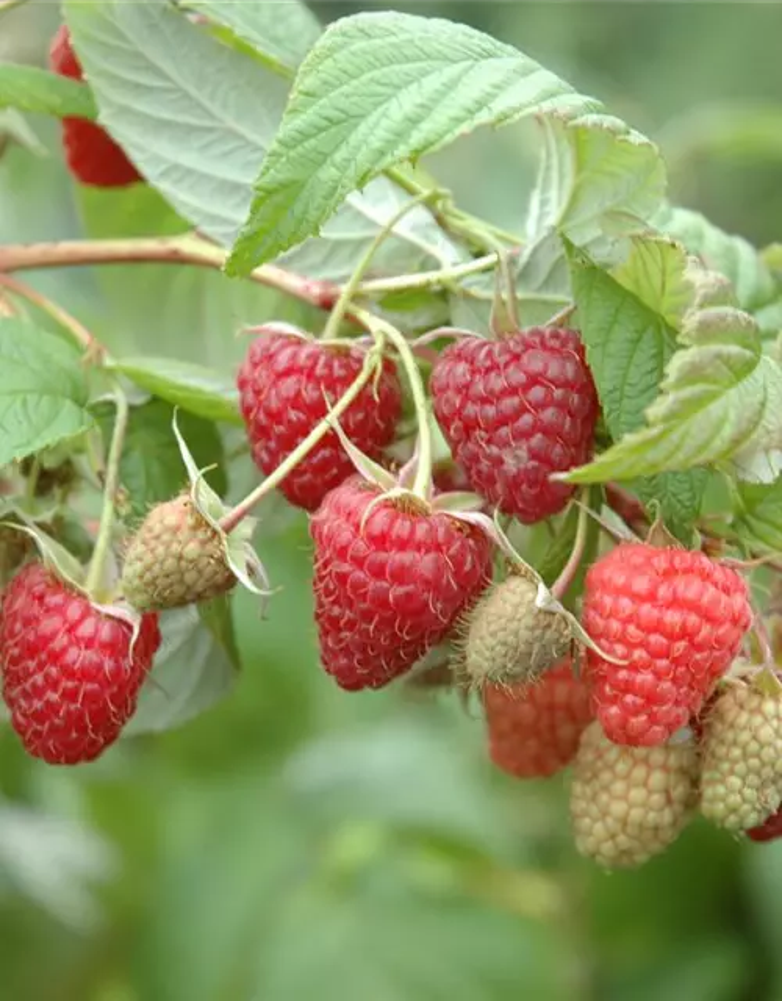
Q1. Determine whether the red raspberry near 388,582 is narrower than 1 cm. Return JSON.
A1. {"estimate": false}

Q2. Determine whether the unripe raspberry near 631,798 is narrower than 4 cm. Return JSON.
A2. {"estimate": true}

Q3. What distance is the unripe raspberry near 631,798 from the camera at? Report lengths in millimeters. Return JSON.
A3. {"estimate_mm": 333}

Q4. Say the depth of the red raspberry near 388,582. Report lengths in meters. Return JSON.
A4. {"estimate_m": 0.315}

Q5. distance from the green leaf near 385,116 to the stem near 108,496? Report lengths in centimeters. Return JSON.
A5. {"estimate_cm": 6.5}

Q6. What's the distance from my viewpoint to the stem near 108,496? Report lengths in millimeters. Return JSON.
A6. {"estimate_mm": 337}

